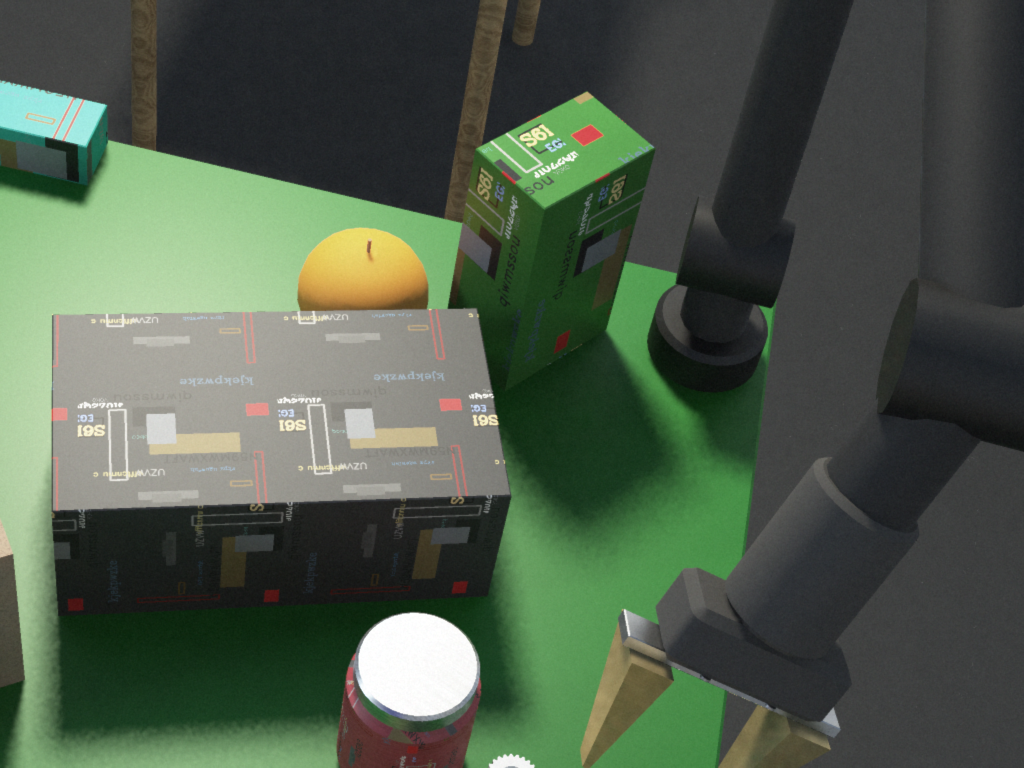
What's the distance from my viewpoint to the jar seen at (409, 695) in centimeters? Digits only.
96
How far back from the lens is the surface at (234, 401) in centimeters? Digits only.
106
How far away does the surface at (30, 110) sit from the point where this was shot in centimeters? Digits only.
127
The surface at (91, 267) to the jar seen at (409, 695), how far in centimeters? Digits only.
42
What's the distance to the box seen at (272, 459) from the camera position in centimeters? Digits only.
104
